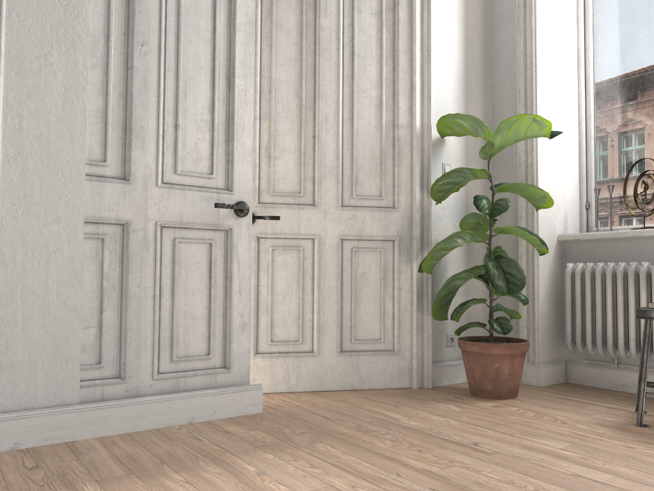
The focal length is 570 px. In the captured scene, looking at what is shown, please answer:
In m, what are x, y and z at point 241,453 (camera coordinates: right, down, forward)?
(-0.32, 0.76, 2.11)

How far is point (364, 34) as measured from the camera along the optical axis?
11.3 ft

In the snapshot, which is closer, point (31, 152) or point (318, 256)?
point (31, 152)

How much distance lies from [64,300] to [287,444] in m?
1.06

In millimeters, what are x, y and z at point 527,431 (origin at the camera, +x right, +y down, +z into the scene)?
(861, 780, 2436)

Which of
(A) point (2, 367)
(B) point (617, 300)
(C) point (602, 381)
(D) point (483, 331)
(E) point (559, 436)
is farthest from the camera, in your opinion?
(D) point (483, 331)

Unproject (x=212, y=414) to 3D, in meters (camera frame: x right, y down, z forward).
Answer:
(-0.52, 0.75, 2.60)

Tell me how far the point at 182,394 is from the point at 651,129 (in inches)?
123

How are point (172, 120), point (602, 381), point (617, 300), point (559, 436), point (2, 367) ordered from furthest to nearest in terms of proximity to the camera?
point (602, 381)
point (617, 300)
point (172, 120)
point (559, 436)
point (2, 367)

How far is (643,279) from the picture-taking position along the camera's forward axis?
3088 millimetres

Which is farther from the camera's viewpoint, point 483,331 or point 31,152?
point 483,331

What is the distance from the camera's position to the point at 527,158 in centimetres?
360

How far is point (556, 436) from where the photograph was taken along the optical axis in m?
2.37

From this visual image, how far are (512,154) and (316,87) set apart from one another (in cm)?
136

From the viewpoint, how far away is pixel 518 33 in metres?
3.65

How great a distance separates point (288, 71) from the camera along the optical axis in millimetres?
3320

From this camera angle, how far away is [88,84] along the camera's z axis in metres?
2.40

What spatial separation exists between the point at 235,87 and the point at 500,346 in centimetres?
191

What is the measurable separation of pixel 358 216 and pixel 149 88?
4.53 ft

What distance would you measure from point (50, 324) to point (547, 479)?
6.28 feet

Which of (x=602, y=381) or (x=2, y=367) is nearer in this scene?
(x=2, y=367)

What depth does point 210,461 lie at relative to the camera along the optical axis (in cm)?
201

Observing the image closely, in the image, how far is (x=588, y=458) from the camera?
81.8 inches
